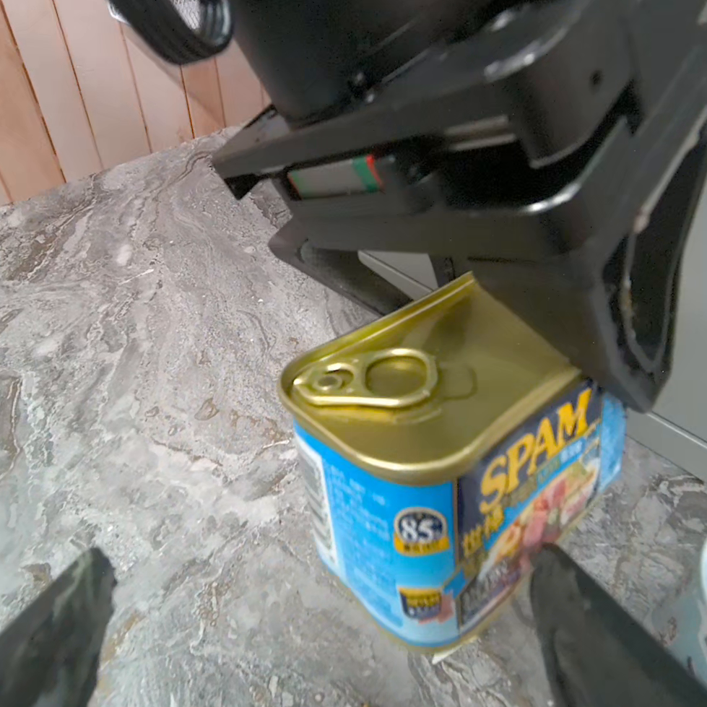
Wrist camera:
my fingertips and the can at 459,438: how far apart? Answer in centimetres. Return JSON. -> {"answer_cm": 3.8}
